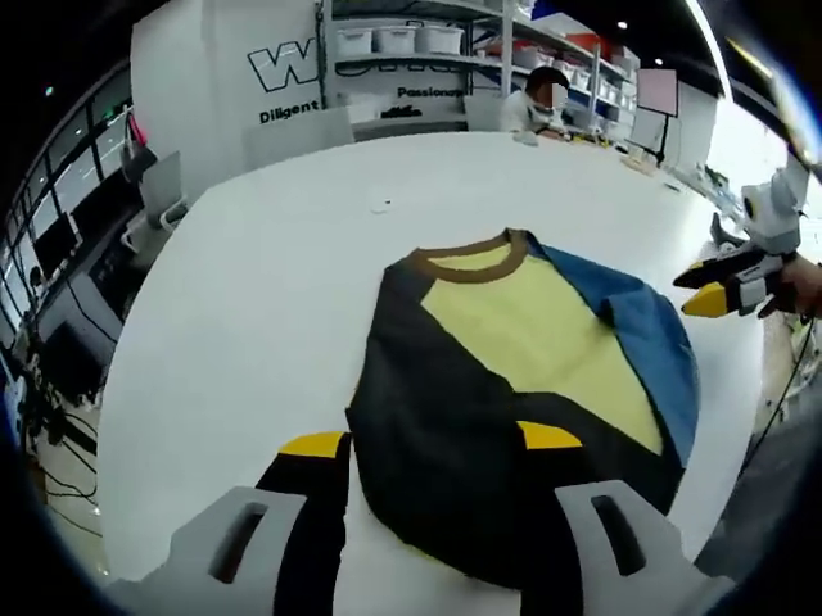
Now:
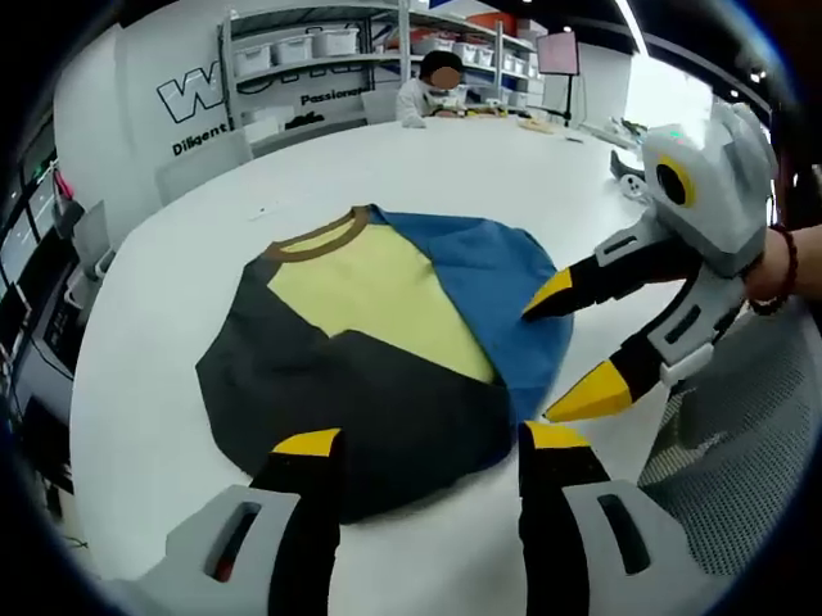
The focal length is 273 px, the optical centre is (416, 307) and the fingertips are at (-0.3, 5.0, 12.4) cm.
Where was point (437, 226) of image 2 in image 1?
[598, 276]
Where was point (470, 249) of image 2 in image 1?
[640, 315]
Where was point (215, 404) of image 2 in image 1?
[382, 467]
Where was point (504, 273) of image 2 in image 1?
[662, 347]
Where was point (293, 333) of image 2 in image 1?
[468, 378]
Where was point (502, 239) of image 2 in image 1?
[656, 307]
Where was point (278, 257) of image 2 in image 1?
[427, 270]
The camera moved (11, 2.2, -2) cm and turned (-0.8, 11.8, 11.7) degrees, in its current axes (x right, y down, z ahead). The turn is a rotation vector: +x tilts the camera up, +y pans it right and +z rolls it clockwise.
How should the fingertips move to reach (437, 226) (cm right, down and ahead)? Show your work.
Same point in image 1: (598, 276)
Lens distortion: too large to triangulate
Estimated depth ~ 30.9 cm
Right of the camera ~ 2.4 cm
Down from the camera ~ -9.5 cm
From the fingertips = (right, down, depth) - fingertips = (2.4, -9.5, 30.9) - (-0.3, 5.0, 12.4) = (2.7, -14.5, 18.5) cm
Between the fingers? no
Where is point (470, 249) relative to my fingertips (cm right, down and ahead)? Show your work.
Same point in image 1: (640, 315)
Lens distortion: too large to triangulate
Estimated depth ~ 25.1 cm
Right of the camera ~ 5.1 cm
Down from the camera ~ -5.5 cm
From the fingertips = (right, down, depth) - fingertips = (5.1, -5.5, 25.1) - (-0.3, 5.0, 12.4) = (5.4, -10.5, 12.7) cm
Between the fingers? no
